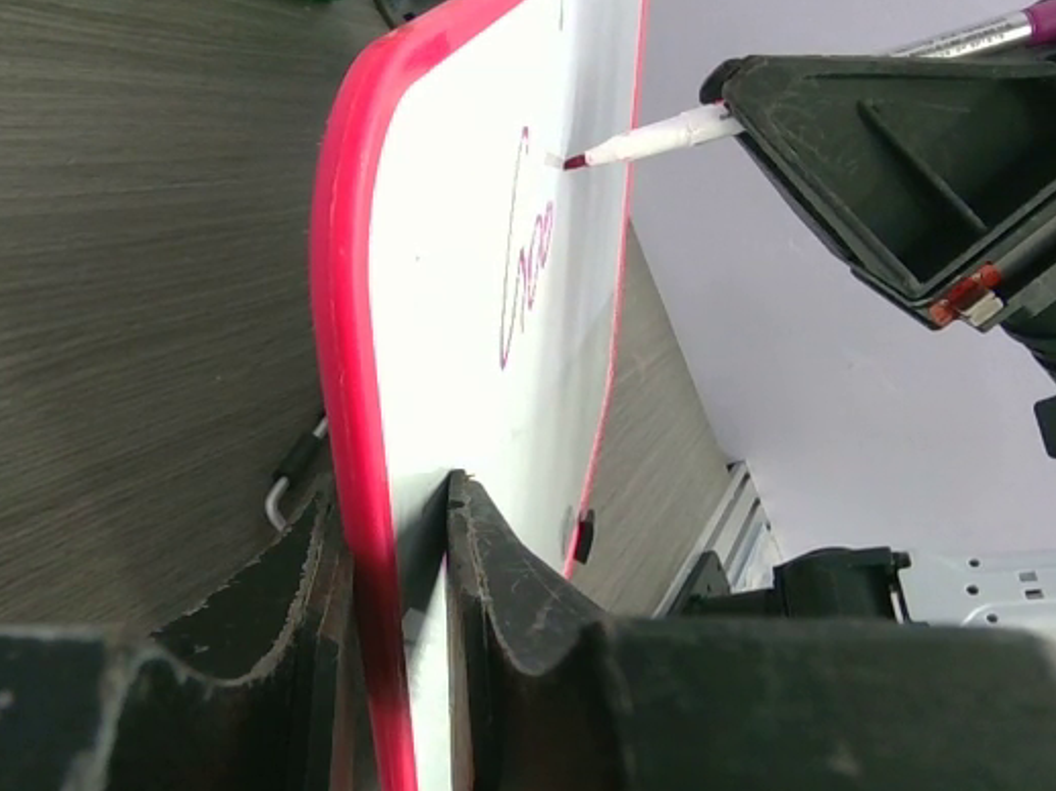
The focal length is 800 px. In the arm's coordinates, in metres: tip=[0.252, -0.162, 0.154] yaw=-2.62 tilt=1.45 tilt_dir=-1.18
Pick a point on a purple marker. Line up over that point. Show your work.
Purple marker: at (649, 141)
Where the gripper would land: (33, 619)
Gap right in the image: about 0.061 m
Gap up in the image: about 0.115 m
Image right, in the arm's axes = (cos(yaw), sin(yaw)) = (cos(-2.62), sin(-2.62)) = (-0.867, -0.498)
Image up, in the arm's axes = (-sin(yaw), cos(yaw)) = (0.498, -0.867)
Move = gap right * image right + gap up * image up = 0.061 * (-0.867, -0.498) + 0.115 * (0.498, -0.867) = (0.004, -0.130) m
New position = tip + move = (0.252, -0.162) + (0.004, -0.130) = (0.256, -0.292) m
Distance to move = sqrt(0.004^2 + (-0.130)^2) = 0.130 m
Already lined up (within 0.02 m)? 0.130 >= 0.02, so no
